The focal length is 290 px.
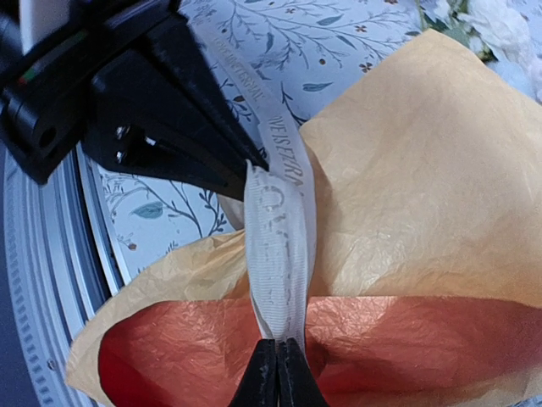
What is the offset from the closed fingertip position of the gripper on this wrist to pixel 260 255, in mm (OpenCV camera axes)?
(-5, -34, 4)

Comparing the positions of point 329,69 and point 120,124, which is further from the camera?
point 329,69

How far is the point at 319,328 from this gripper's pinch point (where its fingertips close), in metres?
0.019

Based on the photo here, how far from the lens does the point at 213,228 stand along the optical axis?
20.4 centimetres

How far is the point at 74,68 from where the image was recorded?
2.69 inches

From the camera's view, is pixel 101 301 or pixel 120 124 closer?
pixel 120 124

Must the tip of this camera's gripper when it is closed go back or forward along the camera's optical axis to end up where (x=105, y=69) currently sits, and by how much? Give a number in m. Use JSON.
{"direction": "back", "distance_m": 0.020}

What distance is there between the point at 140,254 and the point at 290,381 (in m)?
0.179

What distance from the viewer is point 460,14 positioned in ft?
0.522

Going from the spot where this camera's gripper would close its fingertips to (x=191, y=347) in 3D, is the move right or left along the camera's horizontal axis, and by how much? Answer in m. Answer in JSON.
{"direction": "left", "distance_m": 0.038}

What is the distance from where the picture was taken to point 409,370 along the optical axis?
0.309ft

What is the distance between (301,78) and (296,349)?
0.224m

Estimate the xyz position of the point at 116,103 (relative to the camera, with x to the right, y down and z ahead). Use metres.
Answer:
(-0.050, -0.031, 0.079)

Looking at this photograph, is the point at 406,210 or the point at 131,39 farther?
the point at 406,210

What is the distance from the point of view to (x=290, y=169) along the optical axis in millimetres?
124

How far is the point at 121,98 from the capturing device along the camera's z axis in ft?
0.254

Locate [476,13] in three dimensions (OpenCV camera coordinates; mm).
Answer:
(154, -141, 147)

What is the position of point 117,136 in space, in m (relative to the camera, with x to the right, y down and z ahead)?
(-0.061, -0.025, 0.100)

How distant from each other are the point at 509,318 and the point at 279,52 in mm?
277

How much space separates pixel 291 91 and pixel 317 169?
0.120 m

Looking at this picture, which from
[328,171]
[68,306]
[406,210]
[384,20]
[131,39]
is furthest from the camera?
[384,20]

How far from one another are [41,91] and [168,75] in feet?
0.155

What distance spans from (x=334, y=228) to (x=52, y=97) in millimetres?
116

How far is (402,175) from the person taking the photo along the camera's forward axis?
0.115m

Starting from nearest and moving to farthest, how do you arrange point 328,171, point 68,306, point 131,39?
point 131,39
point 328,171
point 68,306

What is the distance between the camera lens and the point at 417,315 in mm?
95

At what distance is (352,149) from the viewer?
14.7cm
